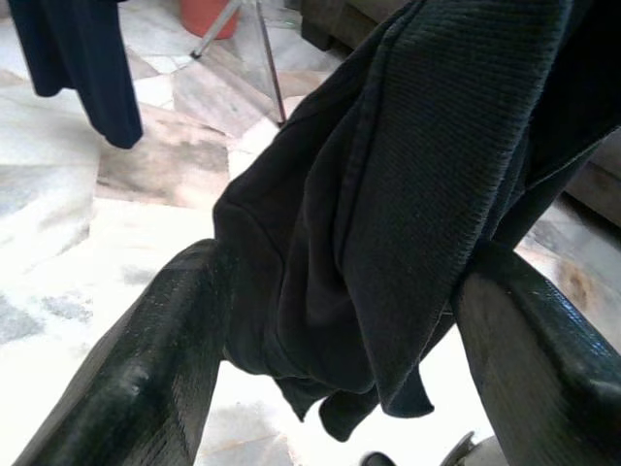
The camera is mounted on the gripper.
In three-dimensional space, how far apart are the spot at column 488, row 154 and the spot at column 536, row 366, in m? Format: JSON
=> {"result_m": 0.037}
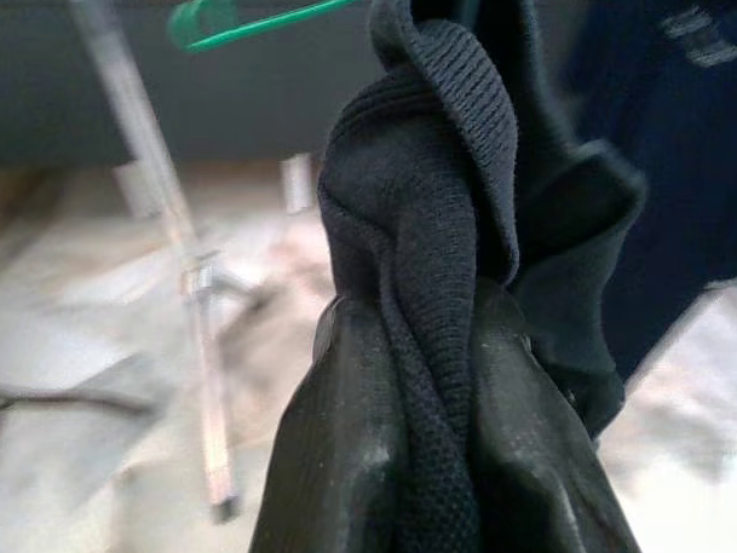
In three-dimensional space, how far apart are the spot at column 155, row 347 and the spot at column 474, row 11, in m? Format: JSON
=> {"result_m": 0.998}
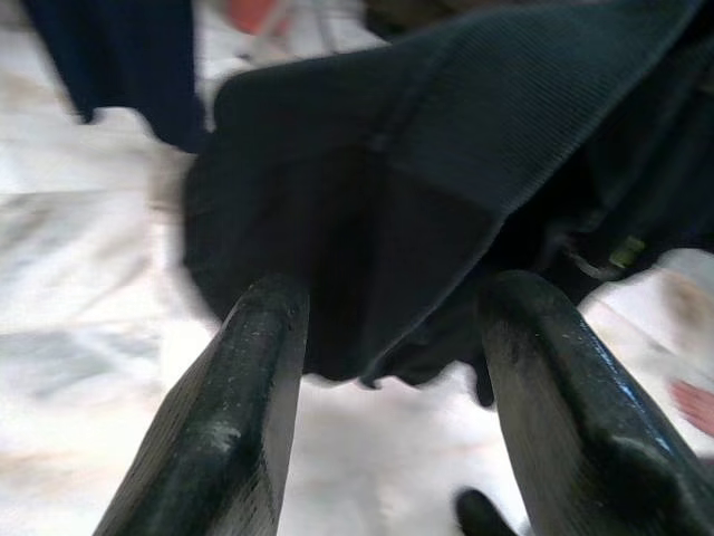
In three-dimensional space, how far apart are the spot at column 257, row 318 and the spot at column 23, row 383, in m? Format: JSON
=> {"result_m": 0.852}
